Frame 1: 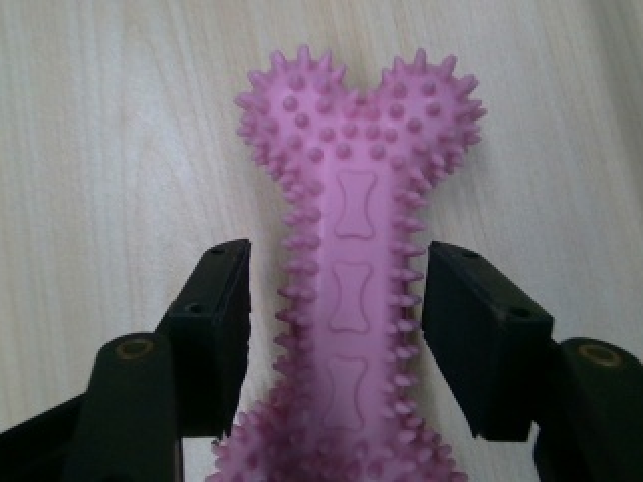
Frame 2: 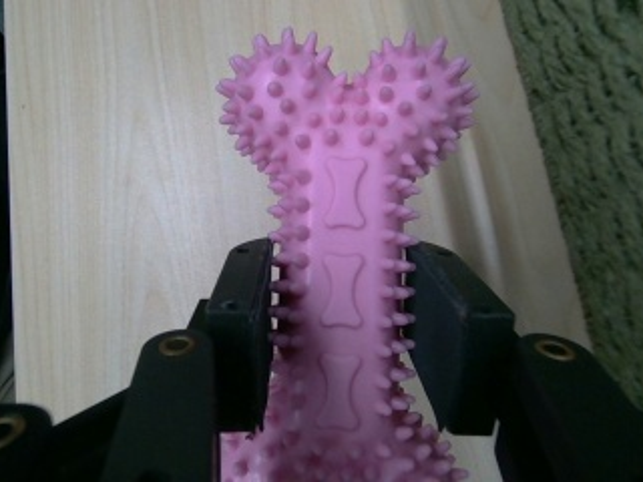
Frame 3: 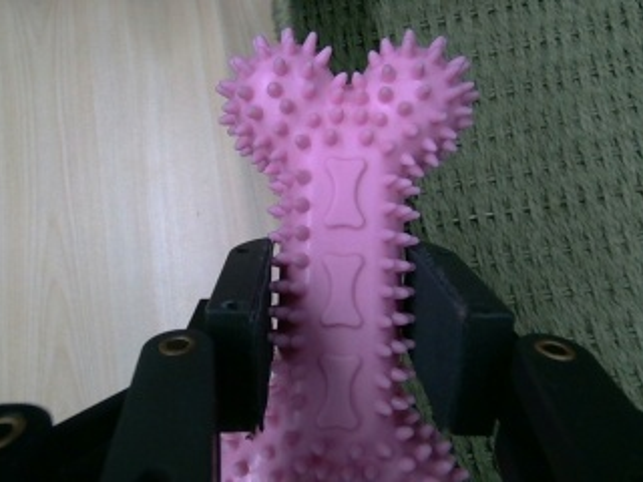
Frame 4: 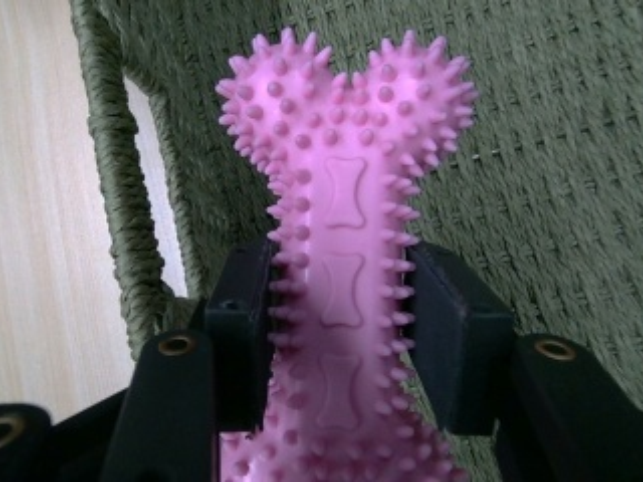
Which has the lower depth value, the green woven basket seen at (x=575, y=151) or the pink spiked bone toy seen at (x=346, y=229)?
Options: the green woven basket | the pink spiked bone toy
the pink spiked bone toy

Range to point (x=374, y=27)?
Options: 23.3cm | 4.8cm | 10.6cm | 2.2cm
23.3cm

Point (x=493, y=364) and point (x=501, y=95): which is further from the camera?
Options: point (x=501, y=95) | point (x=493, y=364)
point (x=501, y=95)

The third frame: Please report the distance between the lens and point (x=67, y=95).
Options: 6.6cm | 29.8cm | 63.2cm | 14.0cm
29.8cm

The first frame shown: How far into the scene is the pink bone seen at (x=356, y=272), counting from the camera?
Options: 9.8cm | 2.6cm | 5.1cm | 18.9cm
9.8cm

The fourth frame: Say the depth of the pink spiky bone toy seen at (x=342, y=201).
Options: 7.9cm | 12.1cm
7.9cm

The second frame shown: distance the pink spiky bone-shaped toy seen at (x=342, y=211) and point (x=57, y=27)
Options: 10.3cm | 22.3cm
22.3cm

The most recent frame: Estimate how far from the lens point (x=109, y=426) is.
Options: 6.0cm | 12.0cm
6.0cm

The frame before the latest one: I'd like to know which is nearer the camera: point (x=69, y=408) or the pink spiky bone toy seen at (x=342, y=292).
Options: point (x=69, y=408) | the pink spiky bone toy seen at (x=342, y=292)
the pink spiky bone toy seen at (x=342, y=292)

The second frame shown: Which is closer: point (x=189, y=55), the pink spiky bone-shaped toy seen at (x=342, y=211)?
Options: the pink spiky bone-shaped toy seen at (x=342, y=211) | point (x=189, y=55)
the pink spiky bone-shaped toy seen at (x=342, y=211)

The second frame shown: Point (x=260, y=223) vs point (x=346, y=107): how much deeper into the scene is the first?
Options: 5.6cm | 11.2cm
11.2cm

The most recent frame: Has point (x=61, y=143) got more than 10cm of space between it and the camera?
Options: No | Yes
Yes

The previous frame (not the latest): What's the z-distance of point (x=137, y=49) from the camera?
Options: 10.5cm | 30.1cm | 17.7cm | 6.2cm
30.1cm

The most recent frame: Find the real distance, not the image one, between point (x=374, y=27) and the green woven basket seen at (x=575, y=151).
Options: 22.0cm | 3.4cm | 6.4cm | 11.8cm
11.8cm

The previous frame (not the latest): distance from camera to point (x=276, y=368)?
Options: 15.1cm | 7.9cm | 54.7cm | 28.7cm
7.9cm

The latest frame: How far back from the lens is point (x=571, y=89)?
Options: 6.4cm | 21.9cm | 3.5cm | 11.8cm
21.9cm

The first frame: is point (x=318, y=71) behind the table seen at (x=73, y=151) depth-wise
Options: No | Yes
No

